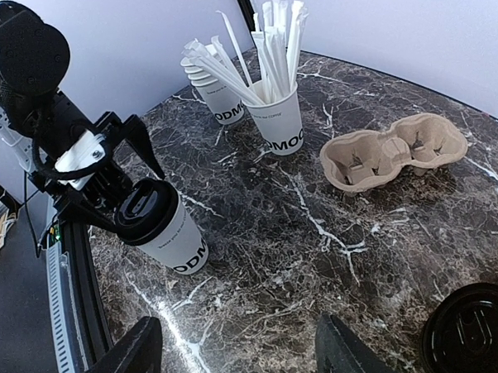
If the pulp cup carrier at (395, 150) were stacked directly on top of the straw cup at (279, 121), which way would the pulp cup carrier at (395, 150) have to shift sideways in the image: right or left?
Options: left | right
left
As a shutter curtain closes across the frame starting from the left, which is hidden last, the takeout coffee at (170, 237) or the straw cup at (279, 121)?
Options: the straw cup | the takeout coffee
the straw cup
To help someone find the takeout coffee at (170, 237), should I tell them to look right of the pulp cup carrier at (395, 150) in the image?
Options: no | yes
no
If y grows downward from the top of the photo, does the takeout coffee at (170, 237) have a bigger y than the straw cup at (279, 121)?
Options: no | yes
yes
